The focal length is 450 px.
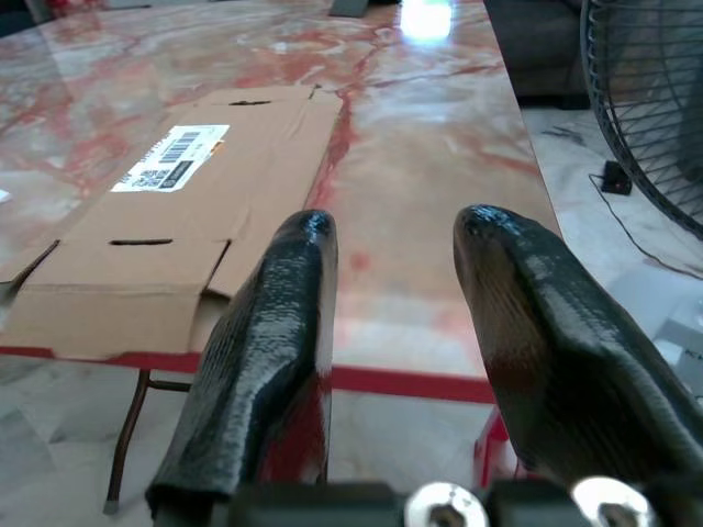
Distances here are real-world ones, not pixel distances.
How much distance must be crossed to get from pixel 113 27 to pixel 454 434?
38.58 inches

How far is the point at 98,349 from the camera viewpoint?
0.636ft

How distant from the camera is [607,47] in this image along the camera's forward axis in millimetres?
278

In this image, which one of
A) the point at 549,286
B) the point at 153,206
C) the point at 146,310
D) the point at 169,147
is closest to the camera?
the point at 549,286

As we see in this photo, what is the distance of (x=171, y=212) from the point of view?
0.263 m

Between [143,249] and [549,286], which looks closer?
[549,286]

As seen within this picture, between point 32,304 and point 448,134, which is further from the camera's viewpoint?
point 448,134

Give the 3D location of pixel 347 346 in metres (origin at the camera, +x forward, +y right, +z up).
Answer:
(0.184, -0.002, -0.036)

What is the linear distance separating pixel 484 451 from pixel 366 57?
2.203 feet

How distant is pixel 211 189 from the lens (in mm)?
282

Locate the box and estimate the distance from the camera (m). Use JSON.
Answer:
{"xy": [177, 219], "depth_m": 0.257}

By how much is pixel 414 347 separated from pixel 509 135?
19.7 cm

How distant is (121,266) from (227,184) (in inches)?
3.29

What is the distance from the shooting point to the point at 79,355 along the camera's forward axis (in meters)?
0.194

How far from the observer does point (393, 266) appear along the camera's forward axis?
0.220 m

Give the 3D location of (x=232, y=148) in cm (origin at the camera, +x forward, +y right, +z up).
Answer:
(32.2, -8.6, 7.9)

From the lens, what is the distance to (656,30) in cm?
26.4

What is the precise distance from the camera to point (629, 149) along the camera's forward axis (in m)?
0.300
